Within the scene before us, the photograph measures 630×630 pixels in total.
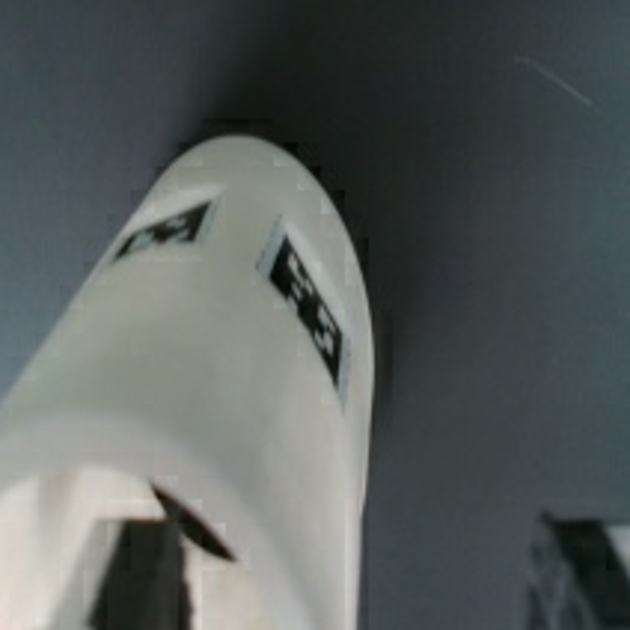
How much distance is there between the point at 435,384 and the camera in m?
0.16

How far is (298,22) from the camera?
0.479ft

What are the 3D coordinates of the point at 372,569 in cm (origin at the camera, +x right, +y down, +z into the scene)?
(2.1, 5.1, 16.9)

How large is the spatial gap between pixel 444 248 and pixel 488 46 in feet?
0.12

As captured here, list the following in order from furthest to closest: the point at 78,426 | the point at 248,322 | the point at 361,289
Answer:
the point at 361,289, the point at 248,322, the point at 78,426

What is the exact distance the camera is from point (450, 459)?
0.16 metres

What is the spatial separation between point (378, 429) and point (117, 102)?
105mm

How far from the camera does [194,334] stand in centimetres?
7.8

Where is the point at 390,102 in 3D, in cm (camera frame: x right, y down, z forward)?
(2.4, -3.8, 14.8)

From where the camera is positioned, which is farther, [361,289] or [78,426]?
[361,289]

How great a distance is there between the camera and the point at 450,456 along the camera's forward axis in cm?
16.3

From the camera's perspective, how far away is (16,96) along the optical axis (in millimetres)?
152

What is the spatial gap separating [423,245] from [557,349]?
0.05 metres

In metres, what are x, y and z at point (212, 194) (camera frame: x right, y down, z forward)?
(-0.024, -0.016, 0.111)

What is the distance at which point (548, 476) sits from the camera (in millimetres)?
163

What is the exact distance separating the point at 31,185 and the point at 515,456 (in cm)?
17.0

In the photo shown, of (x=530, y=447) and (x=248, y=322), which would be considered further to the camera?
(x=530, y=447)

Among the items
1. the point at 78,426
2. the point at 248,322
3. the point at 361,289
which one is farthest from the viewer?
the point at 361,289

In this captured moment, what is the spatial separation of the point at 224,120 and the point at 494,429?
10.8cm

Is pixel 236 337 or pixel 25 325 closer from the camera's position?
pixel 236 337

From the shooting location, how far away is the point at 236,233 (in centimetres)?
10.0

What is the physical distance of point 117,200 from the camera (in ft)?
0.51

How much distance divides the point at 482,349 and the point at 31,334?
0.15 metres
